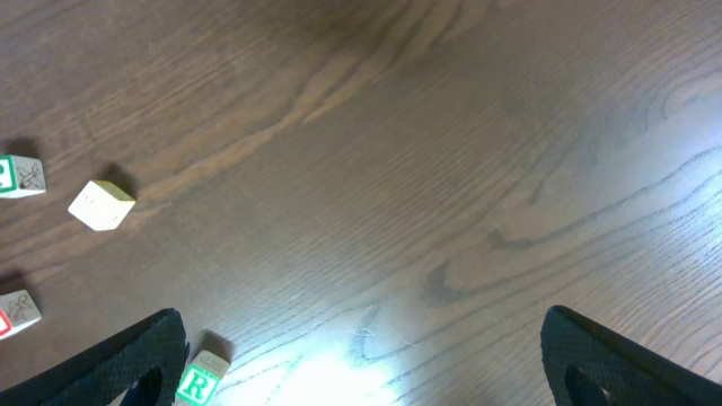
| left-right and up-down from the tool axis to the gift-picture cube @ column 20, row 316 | left by 0.28 m, down by 0.14 m |
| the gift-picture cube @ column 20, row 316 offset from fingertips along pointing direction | 0.16 m |
